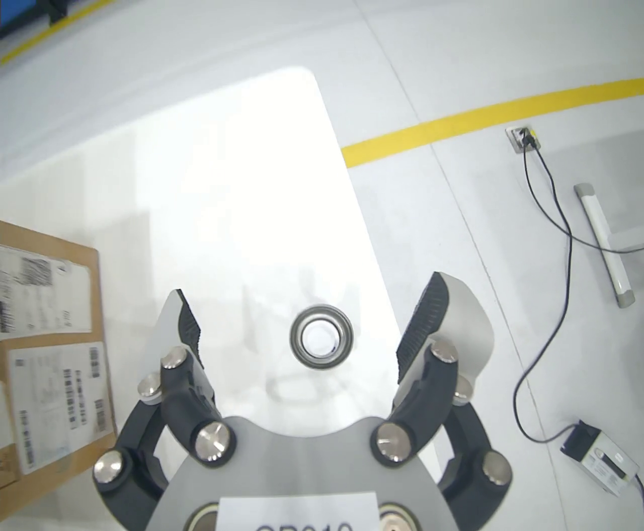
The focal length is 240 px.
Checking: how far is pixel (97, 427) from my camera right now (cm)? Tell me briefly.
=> About 23.9 centimeters from the camera.
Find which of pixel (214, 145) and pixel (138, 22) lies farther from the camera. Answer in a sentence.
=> Pixel (138, 22) is the farther one.
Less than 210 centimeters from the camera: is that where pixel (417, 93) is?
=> yes
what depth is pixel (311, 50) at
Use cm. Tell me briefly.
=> Somewhere near 107.0 centimeters.
